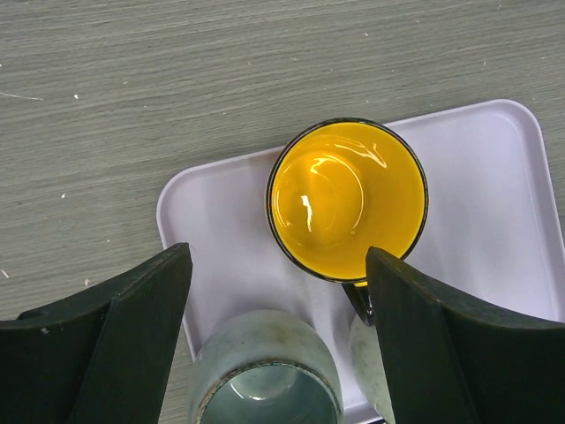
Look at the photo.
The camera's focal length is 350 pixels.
Which is closer to the camera if you compare the black handle at (x=359, y=301) and the surface at (x=310, y=201)?
black handle at (x=359, y=301)
Relative to the camera, is the surface at (x=80, y=408) nearer than the surface at (x=29, y=29)?
Yep.
Could you check which is nearer to the camera, the surface at (x=45, y=97) or the surface at (x=340, y=135)?
surface at (x=340, y=135)
Guess how far the surface at (x=173, y=42) is from the lens. Report lengths in cm. Just the number.
25.5
how far is the surface at (x=29, y=29) from the black handle at (x=359, y=301) in real life
Report lengths in cm. Just the number.
29.3
Estimate depth: the surface at (x=183, y=339). Report lengths in cm. Just the number.
26.0
